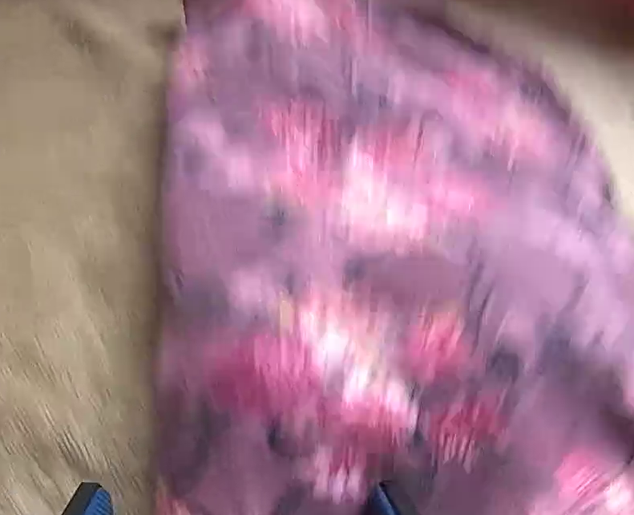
Say whether the fuzzy purple floral garment seen at (385, 285) is located less than 7.9 centimeters from the camera that shot this. Answer yes or no. no
What depth would a depth sensor at the camera report for the spot at pixel (535, 273) in cm? 14.1
Need depth of the spot at pixel (519, 109) from the camera. (Unit: cm) 20.7
distance from camera to the spot at pixel (209, 221) in cm? 13.3
Depth-wise, which is further back, the spot at pixel (415, 153) or the spot at pixel (418, 232)? spot at pixel (415, 153)
